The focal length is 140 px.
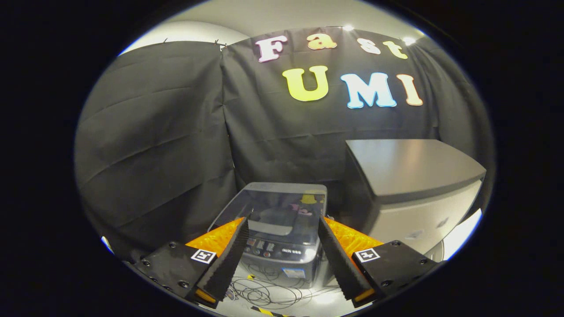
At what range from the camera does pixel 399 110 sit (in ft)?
2.30

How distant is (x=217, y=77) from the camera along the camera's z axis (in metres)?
0.83

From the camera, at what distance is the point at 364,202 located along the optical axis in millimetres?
226

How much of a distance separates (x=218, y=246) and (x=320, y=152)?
97.3 centimetres

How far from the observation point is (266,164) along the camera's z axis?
3.492 feet

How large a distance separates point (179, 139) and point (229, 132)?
378 mm

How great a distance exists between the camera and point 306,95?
35.72 inches

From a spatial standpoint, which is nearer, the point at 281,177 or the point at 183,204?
the point at 183,204

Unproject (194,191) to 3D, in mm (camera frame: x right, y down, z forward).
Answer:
(-595, 201, 789)

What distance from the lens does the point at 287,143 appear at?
3.355ft

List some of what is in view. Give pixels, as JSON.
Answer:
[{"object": "nearby washing machine", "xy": [282, 233]}]

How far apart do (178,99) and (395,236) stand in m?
1.18

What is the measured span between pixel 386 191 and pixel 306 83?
0.99 meters

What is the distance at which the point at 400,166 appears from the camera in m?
0.21

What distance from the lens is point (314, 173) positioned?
3.404 feet

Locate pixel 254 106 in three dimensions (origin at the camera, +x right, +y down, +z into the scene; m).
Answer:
(-0.230, -0.478, 0.952)

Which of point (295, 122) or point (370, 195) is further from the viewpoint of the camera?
point (295, 122)

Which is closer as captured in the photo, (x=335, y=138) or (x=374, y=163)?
(x=374, y=163)
